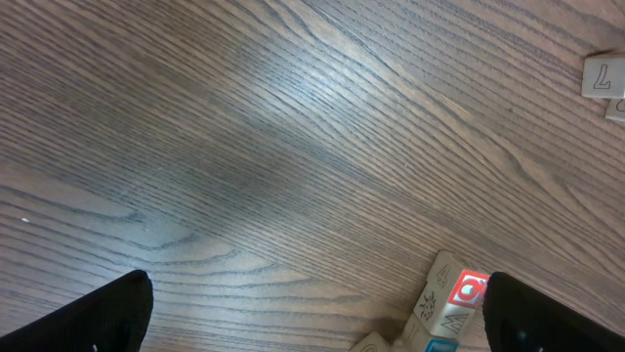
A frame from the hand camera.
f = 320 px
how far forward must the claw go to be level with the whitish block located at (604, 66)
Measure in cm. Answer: I'd say 17.0 cm.
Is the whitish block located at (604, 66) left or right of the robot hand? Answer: Hmm, right.
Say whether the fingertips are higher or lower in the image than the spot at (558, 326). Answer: In the image, the fingertips appear higher than the spot at (558, 326).
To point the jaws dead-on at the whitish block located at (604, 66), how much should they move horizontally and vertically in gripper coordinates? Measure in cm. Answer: Go 21.1 cm to the right and 4.3 cm up.
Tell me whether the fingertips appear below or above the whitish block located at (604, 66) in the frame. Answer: The fingertips appear below the whitish block located at (604, 66) in the frame.
